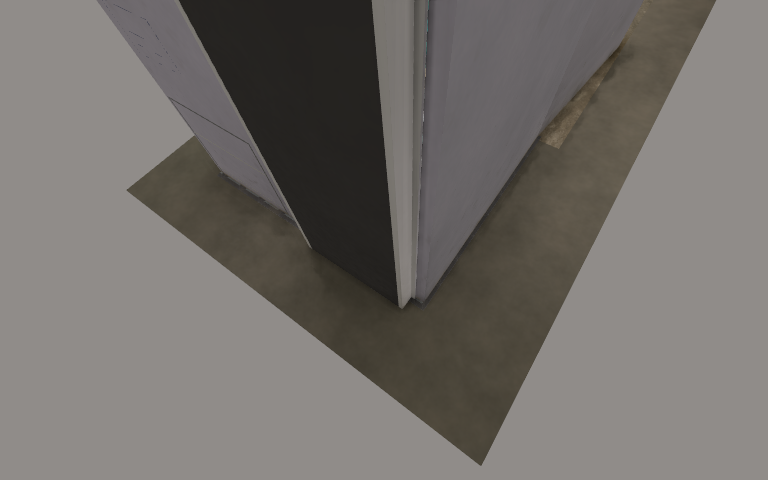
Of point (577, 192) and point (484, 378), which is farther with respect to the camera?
point (577, 192)

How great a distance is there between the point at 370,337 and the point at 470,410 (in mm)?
731

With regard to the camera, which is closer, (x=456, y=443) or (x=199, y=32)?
(x=199, y=32)

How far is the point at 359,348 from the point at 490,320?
0.869m

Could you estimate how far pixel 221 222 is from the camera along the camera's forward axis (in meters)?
2.778

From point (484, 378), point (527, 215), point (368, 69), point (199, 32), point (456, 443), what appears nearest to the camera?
point (368, 69)

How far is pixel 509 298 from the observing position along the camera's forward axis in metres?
2.331

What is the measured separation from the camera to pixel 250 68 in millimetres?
1150

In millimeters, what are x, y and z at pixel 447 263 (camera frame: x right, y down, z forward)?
(429, 159, 2355)

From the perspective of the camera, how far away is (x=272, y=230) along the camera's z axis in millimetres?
2710

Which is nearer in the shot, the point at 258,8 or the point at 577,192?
the point at 258,8

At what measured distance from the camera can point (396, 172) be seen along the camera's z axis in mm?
1113

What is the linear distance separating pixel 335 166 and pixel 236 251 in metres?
1.659

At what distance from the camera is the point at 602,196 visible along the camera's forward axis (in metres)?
2.664

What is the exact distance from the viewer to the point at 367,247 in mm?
1811

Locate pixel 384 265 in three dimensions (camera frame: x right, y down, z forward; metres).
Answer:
(0.003, 0.137, 1.866)

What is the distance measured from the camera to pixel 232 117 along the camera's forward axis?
1909mm

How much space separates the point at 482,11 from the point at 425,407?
6.426ft

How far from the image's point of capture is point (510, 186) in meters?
2.763

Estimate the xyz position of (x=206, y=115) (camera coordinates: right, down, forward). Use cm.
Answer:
(-109.3, -76.6, 214.5)

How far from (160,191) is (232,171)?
728 mm

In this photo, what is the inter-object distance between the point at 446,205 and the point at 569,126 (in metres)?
2.199

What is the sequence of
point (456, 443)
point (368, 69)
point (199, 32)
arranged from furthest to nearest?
point (456, 443), point (199, 32), point (368, 69)
